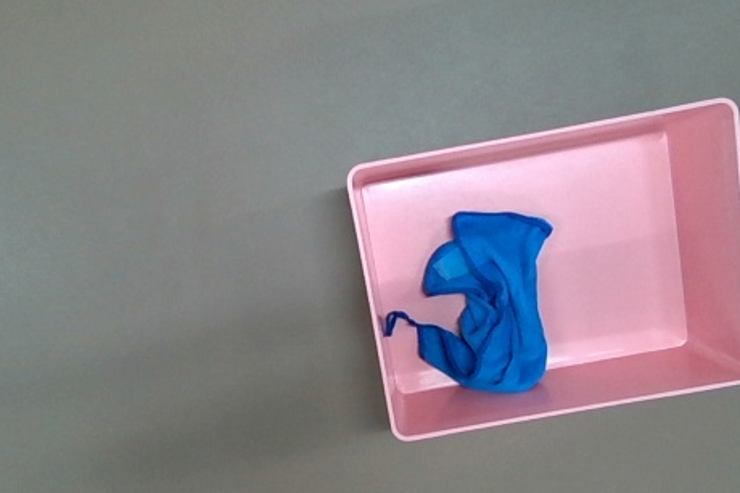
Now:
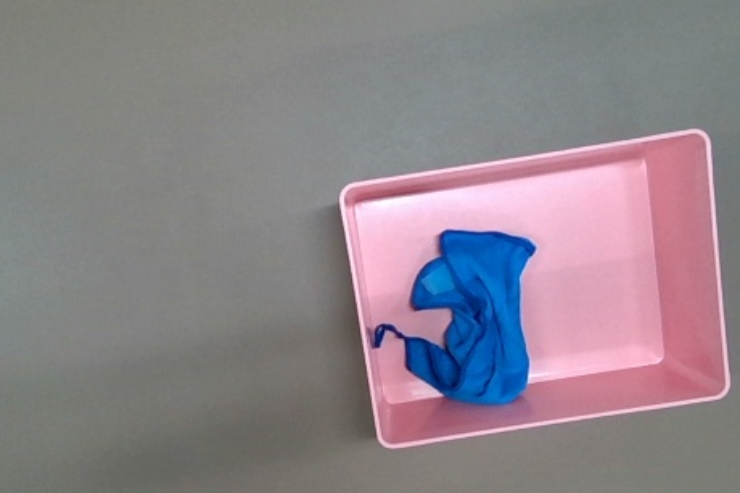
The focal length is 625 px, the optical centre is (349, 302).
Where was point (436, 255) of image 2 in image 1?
[448, 238]
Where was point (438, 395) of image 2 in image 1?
[453, 384]
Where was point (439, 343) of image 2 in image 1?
[454, 330]
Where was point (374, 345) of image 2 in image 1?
[385, 333]
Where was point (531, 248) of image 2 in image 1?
[548, 229]
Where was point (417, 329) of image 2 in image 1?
[430, 316]
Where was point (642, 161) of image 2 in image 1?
[664, 135]
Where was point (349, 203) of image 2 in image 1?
[357, 186]
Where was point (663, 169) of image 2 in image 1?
[686, 142]
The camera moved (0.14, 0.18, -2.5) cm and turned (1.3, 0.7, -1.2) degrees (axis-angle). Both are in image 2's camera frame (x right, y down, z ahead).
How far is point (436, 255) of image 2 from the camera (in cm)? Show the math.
Same point in image 1: (448, 238)
Lens distortion: small
With the camera's turn undone = (448, 238) rotated by (-1.3, -0.7, 1.2) degrees = (441, 254)
Parallax in x = 441 - 436 = 5 px, too small to triangulate
Estimated depth ≈ 64.5 cm
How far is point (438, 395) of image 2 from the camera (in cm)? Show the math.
Same point in image 1: (453, 384)
Lens distortion: small
With the camera's turn undone = (453, 384) rotated by (-1.3, -0.7, 1.2) degrees = (444, 400)
Parallax in x = 444 - 438 = 6 px, too small to triangulate
Estimated depth ≈ 66.5 cm
